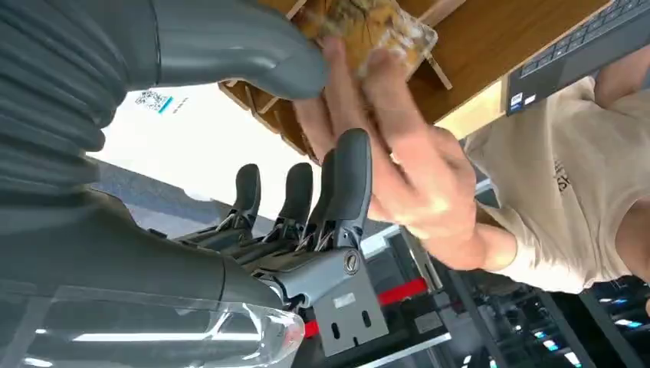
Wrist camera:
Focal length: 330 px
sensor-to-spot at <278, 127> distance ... 21.8 cm.
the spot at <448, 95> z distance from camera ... 20.8 cm.
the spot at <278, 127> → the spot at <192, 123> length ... 13.9 cm.
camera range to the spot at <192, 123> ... 31.6 cm.
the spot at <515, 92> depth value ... 46.9 cm.
